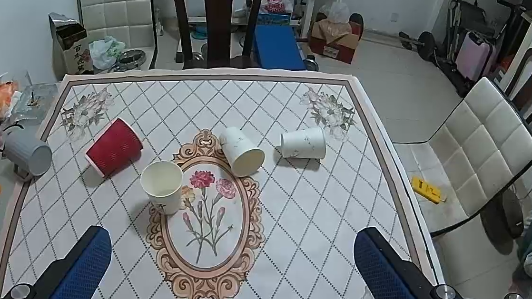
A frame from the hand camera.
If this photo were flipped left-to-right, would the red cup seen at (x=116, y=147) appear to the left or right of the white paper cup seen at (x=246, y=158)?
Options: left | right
right
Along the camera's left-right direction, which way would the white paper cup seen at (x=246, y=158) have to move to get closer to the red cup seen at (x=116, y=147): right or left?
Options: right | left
left
